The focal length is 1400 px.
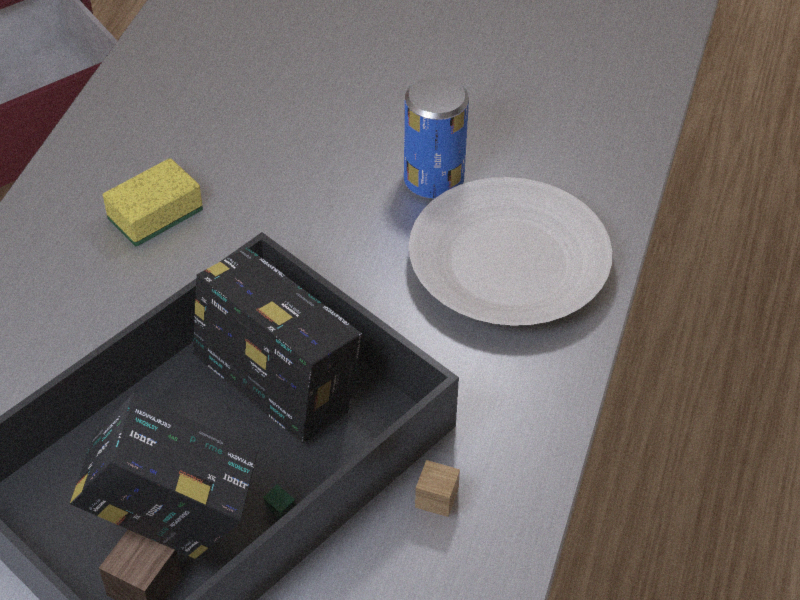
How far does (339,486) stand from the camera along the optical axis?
1.192m

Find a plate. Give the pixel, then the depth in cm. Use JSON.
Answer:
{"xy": [510, 251], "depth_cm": 145.5}

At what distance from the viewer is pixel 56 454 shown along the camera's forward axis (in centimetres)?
128.4

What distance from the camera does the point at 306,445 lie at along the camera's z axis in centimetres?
129.3

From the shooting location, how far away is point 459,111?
4.678 feet

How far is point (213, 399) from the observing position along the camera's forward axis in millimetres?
1327

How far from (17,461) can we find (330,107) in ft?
1.863

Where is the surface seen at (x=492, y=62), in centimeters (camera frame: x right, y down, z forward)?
(11.0, -28.2, 166.3)

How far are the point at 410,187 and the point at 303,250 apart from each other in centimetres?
14.1

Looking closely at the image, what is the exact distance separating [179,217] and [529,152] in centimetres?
39.4

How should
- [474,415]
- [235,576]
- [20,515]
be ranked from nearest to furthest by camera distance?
[235,576], [20,515], [474,415]

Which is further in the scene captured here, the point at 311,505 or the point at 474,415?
the point at 474,415

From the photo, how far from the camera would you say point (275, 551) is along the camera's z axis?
1167 mm

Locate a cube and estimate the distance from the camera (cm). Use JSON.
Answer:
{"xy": [140, 569], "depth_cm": 115.4}

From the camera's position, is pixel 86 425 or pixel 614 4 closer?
pixel 86 425

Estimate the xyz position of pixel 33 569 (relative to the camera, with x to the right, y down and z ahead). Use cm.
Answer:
(-29.8, 21.9, 113.7)

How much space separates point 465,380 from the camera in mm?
1348

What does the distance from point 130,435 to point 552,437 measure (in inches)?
16.14

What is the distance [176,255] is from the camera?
1.453 m
